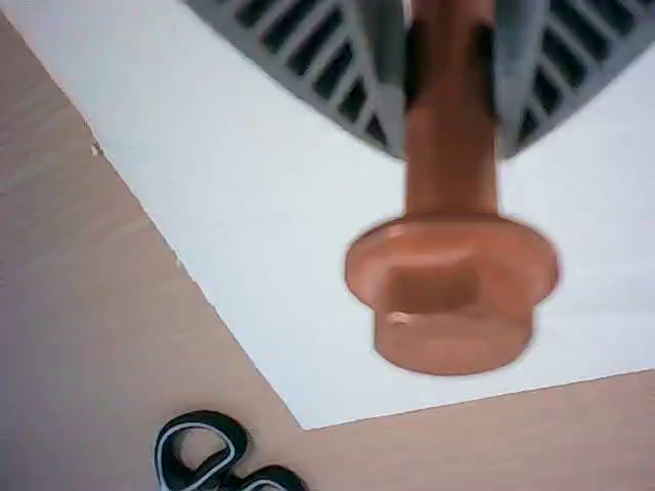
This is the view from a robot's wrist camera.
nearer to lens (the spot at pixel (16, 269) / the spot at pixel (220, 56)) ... The spot at pixel (220, 56)
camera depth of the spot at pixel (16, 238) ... 30.7 cm
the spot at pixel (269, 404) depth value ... 30.6 cm
